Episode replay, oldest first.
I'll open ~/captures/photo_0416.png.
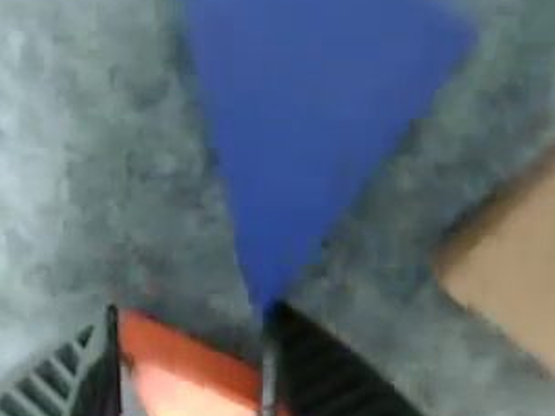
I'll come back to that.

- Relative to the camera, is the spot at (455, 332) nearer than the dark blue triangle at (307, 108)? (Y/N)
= N.
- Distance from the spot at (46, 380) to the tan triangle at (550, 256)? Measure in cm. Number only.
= 6.8
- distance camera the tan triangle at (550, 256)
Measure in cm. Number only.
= 11.2
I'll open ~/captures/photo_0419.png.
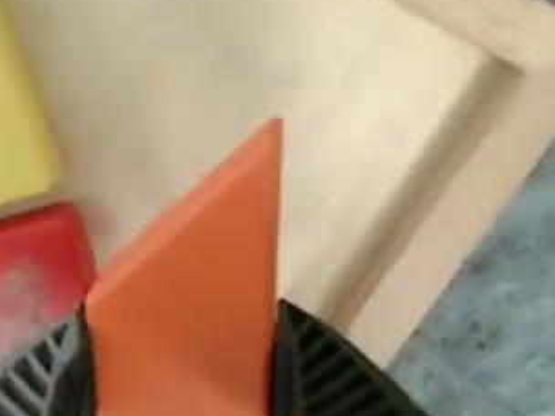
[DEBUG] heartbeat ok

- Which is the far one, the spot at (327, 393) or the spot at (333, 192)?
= spot at (333, 192)
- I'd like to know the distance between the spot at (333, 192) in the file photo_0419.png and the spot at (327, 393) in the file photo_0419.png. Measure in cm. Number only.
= 3.9
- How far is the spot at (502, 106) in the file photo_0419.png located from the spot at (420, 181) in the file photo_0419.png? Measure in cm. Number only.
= 1.7
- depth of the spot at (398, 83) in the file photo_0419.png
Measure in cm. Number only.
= 12.8
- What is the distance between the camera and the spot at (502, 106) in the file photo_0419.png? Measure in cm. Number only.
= 12.5
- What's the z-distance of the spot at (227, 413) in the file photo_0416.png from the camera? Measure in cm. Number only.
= 11.3
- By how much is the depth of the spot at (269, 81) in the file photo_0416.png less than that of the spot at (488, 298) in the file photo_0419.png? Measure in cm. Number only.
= 4.2
